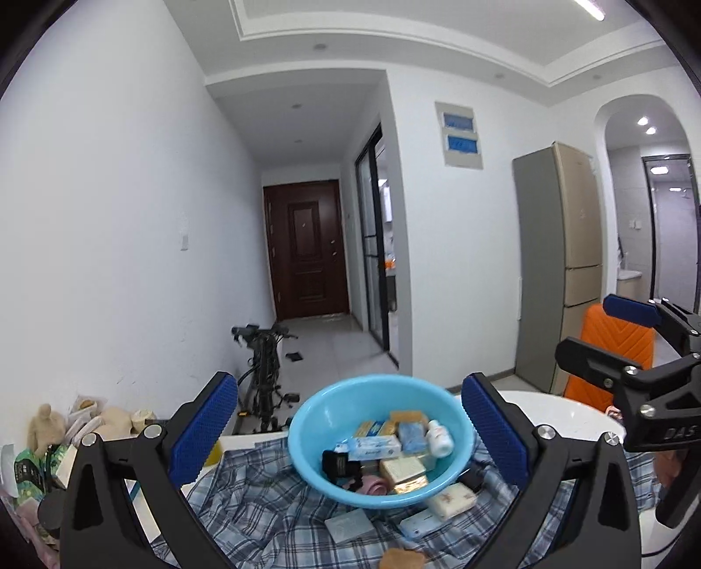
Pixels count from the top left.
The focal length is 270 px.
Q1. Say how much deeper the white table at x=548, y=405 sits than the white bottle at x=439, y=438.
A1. By about 0.13 metres.

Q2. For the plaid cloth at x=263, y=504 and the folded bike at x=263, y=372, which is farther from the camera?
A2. The folded bike is deeper.

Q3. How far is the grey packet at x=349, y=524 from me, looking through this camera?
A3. It's about 0.30 metres away.

